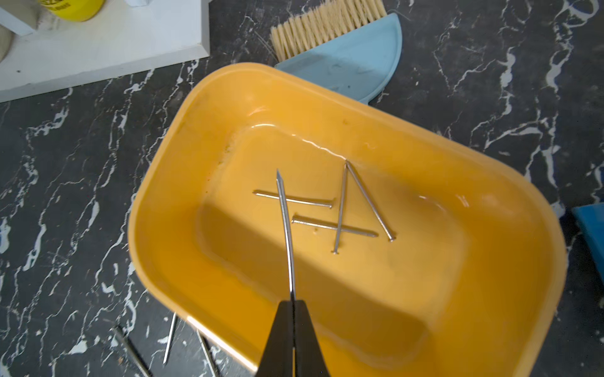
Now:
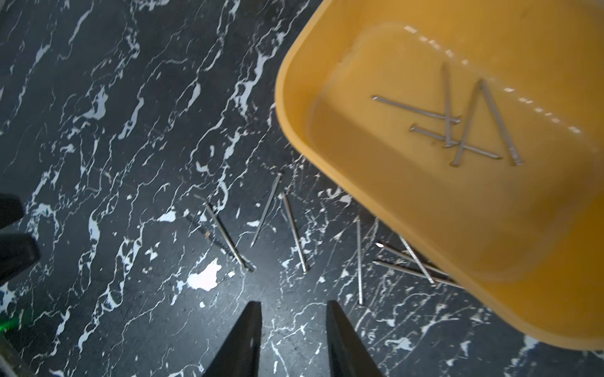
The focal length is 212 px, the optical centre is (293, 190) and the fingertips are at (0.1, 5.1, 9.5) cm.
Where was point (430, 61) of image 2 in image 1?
[299, 150]
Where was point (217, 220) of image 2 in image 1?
[128, 343]
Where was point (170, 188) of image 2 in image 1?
[79, 315]
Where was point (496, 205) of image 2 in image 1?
[381, 283]
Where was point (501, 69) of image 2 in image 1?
[356, 154]
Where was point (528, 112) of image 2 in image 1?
[389, 187]
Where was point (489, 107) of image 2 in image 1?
[358, 186]
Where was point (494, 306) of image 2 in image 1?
out of view
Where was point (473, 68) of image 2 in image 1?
[336, 153]
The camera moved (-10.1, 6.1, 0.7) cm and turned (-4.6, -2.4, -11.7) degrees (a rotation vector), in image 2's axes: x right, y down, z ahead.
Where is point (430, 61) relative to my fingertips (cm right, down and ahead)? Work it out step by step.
Same point in image 1: (299, 150)
Lens distortion: small
Without the rotation = (299, 150) rotated by (4.6, 2.4, 11.7) degrees = (318, 135)
Shift in x = 318 - 430 = -112 px
Pixels from centre = 318 - 293 = 25 px
Depth = (focal length * move right - pixels from centre * move ahead) / shift = (212 * (-10.1) - 25 * 0.7) / (-112) = (-2141.2 - 17.5) / (-112) = -2158.7 / (-112) = 19.3 cm
Right of the camera ≈ 12.6 cm
Down from the camera ≈ -11.0 cm
From the fingertips = (right, down, depth) - fingertips = (12.6, -11.0, 19.3) - (0.1, 5.1, 9.5) = (12.5, -16.1, 9.8) cm
Between the fingers? no
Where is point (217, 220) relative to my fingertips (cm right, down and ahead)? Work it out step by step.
Same point in image 1: (128, 343)
Lens distortion: small
Without the rotation = (128, 343) rotated by (4.6, 2.4, 11.7) degrees = (125, 282)
Shift in x = 125 - 217 = -92 px
Pixels from centre = 125 - 293 = -168 px
Depth = (focal length * move right - pixels from centre * move ahead) / shift = (212 * (-10.1) - (-168) * 0.7) / (-92) = (-2141.2 - (-117.6)) / (-92) = -2023.6 / (-92) = 22.0 cm
Right of the camera ≈ -7.8 cm
Down from the camera ≈ 2.9 cm
From the fingertips = (right, down, depth) - fingertips = (-7.8, 2.9, 22.0) - (0.1, 5.1, 9.5) = (-7.9, -2.2, 12.5) cm
Between the fingers? no
